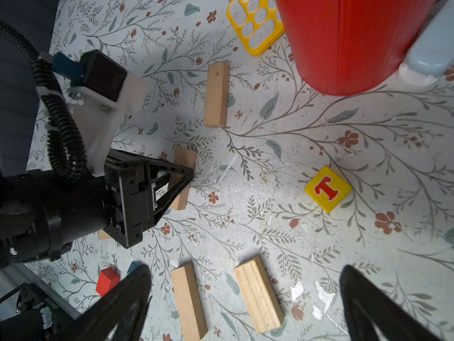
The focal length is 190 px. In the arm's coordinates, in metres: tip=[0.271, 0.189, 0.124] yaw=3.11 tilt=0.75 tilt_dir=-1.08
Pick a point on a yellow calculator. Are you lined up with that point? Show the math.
Yellow calculator: pixel (252, 16)
Where the gripper would land, going straight down: (291, 235)
Offset right in the picture ≈ -0.031 m
Offset up in the picture ≈ 0.238 m
Picture right, in the arm's axes = (cos(yaw), sin(yaw)) = (cos(3.11), sin(3.11)) = (-1.000, 0.032)
Picture up, in the arm's axes = (-sin(yaw), cos(yaw)) = (-0.032, -1.000)
Move = offset right * picture right + offset up * picture up = -0.031 * (-1.000, 0.032) + 0.238 * (-0.032, -1.000) = (0.023, -0.239) m
New position = tip + move = (0.271, 0.189) + (0.023, -0.239) = (0.294, -0.050) m
Distance to move = sqrt(0.023^2 + (-0.239)^2) = 0.240 m
Lined up (within 0.02 m)? 0.240 >= 0.02, so no
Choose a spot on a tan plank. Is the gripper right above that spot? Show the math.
Tan plank: pixel (266, 313)
Where the gripper would land, going straight down: (291, 235)
Offset right in the picture ≈ -0.026 m
Offset up in the picture ≈ -0.068 m
Picture right, in the arm's axes = (cos(yaw), sin(yaw)) = (cos(3.11), sin(3.11)) = (-1.000, 0.032)
Picture up, in the arm's axes = (-sin(yaw), cos(yaw)) = (-0.032, -1.000)
Move = offset right * picture right + offset up * picture up = -0.026 * (-1.000, 0.032) + (-0.068) * (-0.032, -1.000) = (0.028, 0.067) m
New position = tip + move = (0.271, 0.189) + (0.028, 0.067) = (0.299, 0.256) m
Distance to move = sqrt(0.028^2 + 0.067^2) = 0.073 m
Lined up (within 0.02 m)? 0.073 >= 0.02, so no
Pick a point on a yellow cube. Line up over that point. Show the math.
Yellow cube: pixel (326, 188)
Where the gripper would land, going straight down: (291, 235)
Offset right in the picture ≈ 0.038 m
Offset up in the picture ≈ 0.043 m
Picture right, in the arm's axes = (cos(yaw), sin(yaw)) = (cos(3.11), sin(3.11)) = (-1.000, 0.032)
Picture up, in the arm's axes = (-sin(yaw), cos(yaw)) = (-0.032, -1.000)
Move = offset right * picture right + offset up * picture up = 0.038 * (-1.000, 0.032) + 0.043 * (-0.032, -1.000) = (-0.039, -0.042) m
New position = tip + move = (0.271, 0.189) + (-0.039, -0.042) = (0.232, 0.147) m
Distance to move = sqrt((-0.039)^2 + (-0.042)^2) = 0.057 m
Lined up before the move (within 0.02 m)? 0.057 >= 0.02, so no
